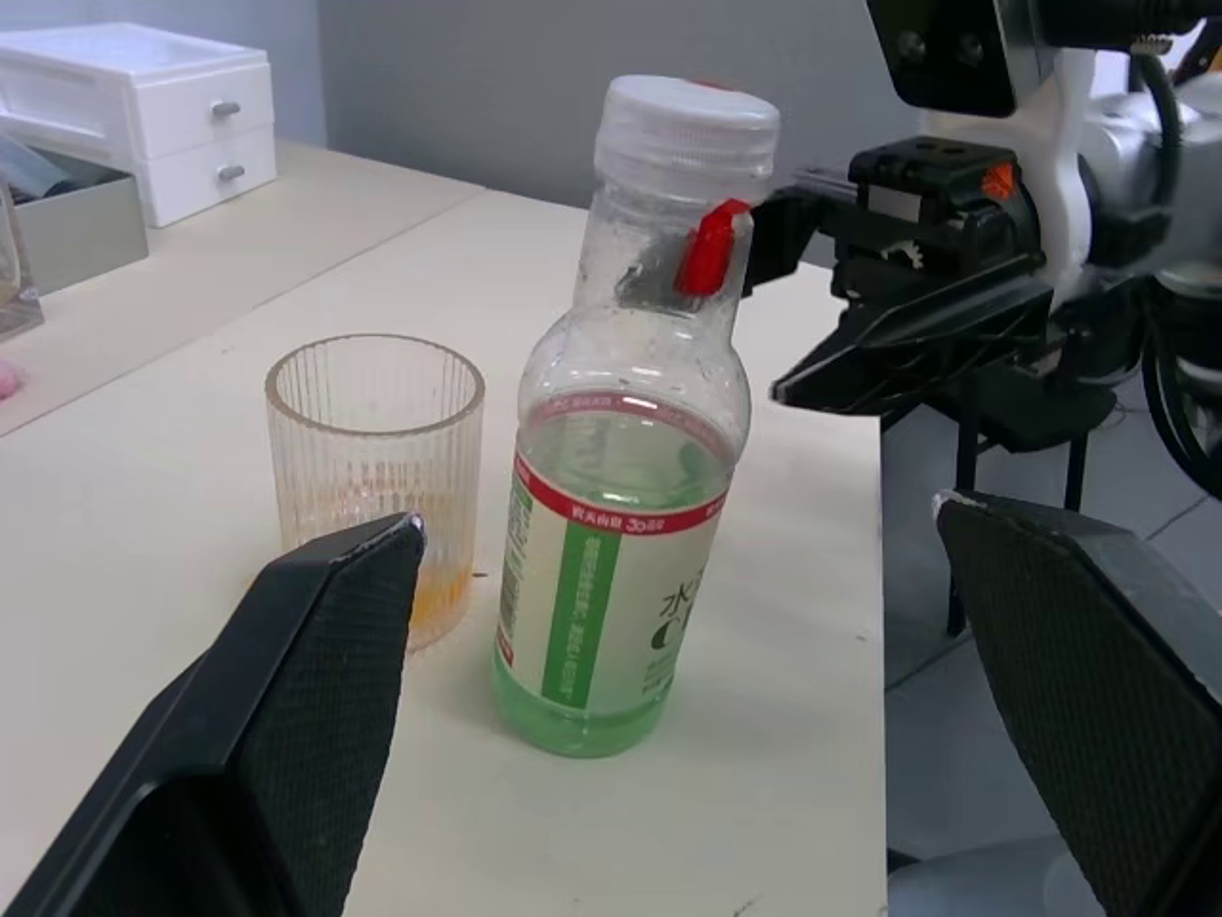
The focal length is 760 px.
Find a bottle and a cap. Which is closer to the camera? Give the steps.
Bottle: pixel (634, 396), depth ≈ 18.3 cm
Cap: pixel (676, 138), depth ≈ 15.4 cm
Comparison: 15.4 < 18.3
Answer: cap
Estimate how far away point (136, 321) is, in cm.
43.5
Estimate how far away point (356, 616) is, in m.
0.077
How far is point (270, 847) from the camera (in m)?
0.060
